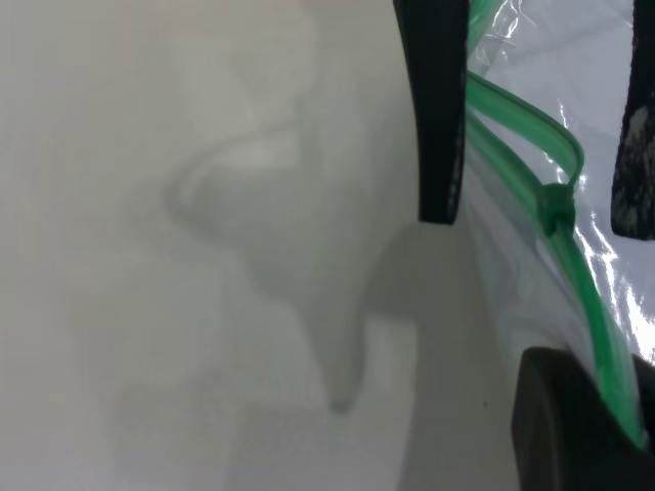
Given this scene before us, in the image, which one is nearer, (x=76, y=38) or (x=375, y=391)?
(x=375, y=391)

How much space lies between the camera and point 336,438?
206 mm

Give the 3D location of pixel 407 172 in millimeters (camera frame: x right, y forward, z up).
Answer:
(31, 262, 34)

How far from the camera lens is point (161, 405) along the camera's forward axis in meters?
0.21

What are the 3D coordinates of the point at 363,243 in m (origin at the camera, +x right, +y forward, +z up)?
(0.011, 0.244, 0.004)

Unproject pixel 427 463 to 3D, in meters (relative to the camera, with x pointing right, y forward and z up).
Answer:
(0.030, 0.204, -0.068)

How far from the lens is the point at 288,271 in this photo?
237 mm

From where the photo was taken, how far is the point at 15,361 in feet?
0.70

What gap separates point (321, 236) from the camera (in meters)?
0.24

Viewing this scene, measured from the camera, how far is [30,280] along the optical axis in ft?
0.76

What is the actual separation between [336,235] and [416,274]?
0.113ft

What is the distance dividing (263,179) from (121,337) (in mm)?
84

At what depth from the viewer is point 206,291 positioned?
232 mm

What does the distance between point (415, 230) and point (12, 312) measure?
5.94 inches

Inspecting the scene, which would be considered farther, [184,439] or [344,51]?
[344,51]

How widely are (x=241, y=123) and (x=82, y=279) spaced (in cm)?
9.3

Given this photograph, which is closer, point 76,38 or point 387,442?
point 387,442

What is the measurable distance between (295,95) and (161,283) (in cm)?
10.6

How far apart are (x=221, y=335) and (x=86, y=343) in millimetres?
46

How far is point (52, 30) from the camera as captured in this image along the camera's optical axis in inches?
11.56

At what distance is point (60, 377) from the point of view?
0.21 m
